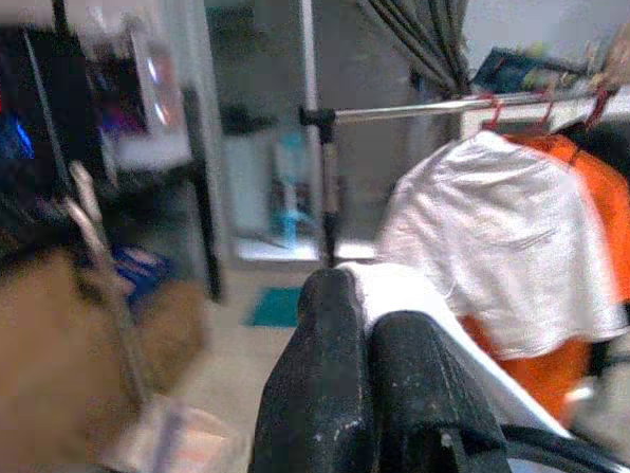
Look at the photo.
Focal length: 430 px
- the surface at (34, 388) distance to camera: 90.0 centimeters
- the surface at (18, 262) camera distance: 91.3 centimeters
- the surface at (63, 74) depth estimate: 102.5 centimeters
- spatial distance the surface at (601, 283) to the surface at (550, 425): 78.2 centimeters
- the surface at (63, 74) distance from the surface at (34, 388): 71.3 centimeters
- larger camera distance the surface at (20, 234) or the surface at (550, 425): The surface at (20, 234)
